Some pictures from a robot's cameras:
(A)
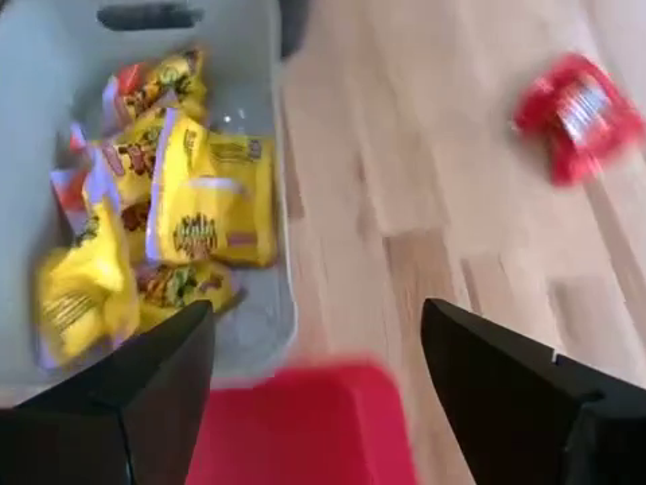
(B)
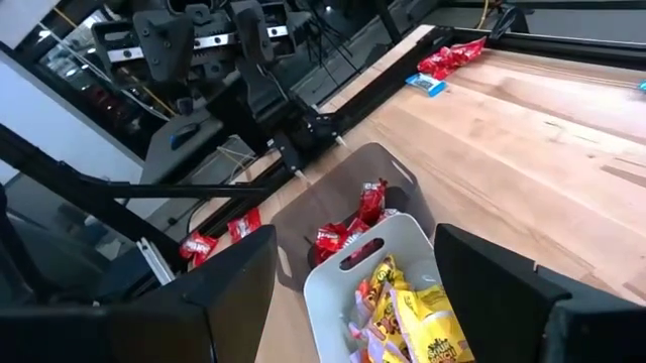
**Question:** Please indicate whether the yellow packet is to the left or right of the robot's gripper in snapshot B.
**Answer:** right

